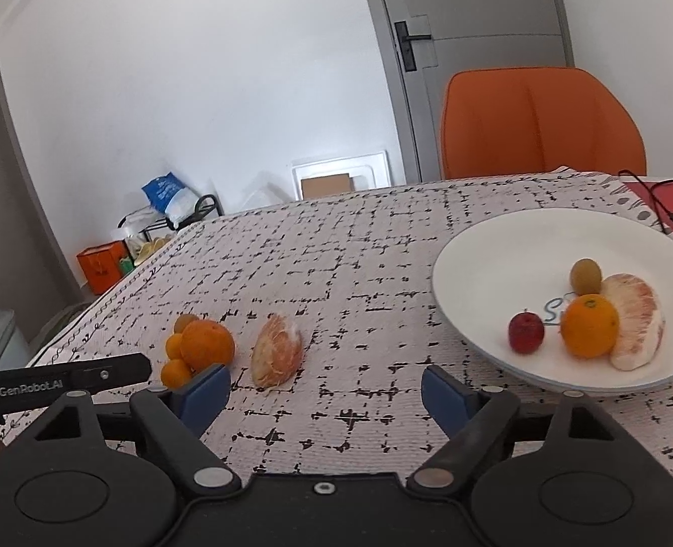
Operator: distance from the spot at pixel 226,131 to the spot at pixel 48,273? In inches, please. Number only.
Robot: 68.2
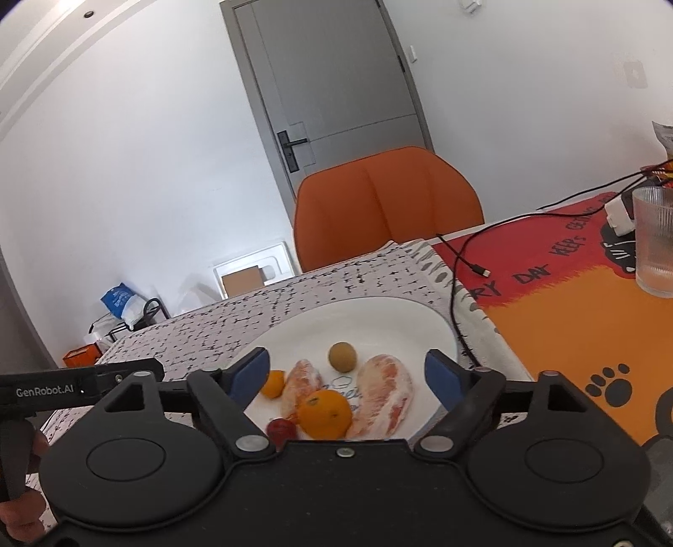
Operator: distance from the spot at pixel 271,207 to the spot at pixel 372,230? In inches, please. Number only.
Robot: 41.5
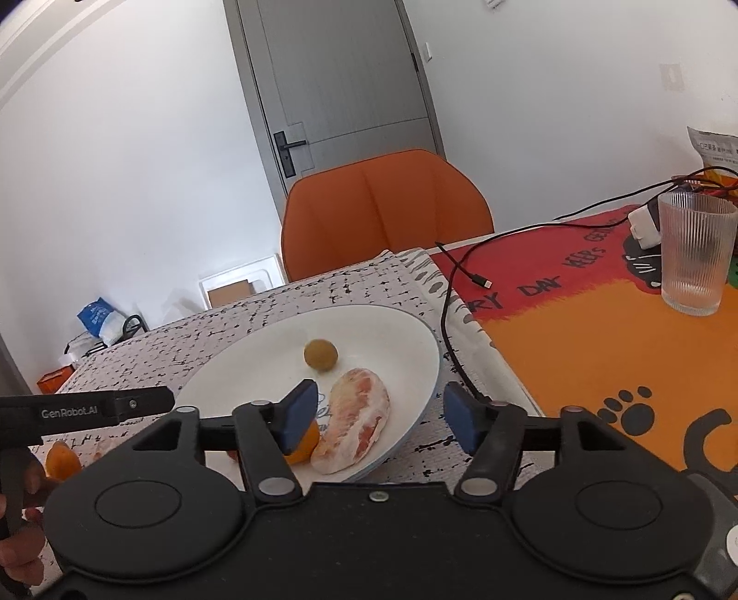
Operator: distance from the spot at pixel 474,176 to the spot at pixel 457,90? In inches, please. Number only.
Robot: 15.3
